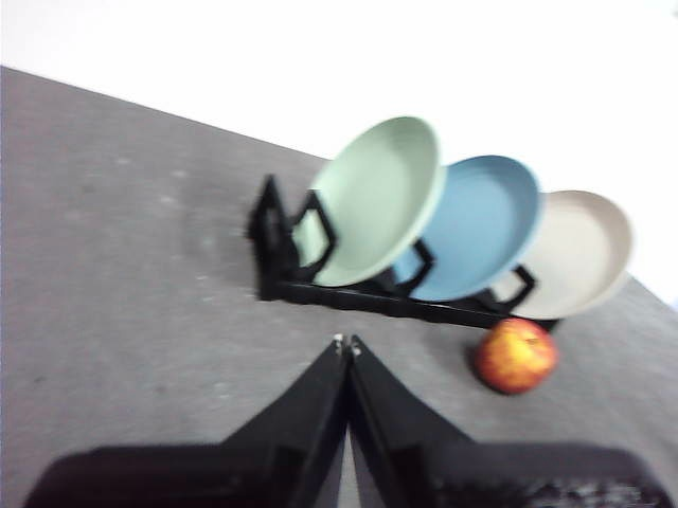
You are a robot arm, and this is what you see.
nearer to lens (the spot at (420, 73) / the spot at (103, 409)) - the spot at (103, 409)
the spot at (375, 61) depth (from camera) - 78.8 cm
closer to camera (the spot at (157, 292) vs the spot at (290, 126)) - the spot at (157, 292)
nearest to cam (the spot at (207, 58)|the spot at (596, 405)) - the spot at (596, 405)
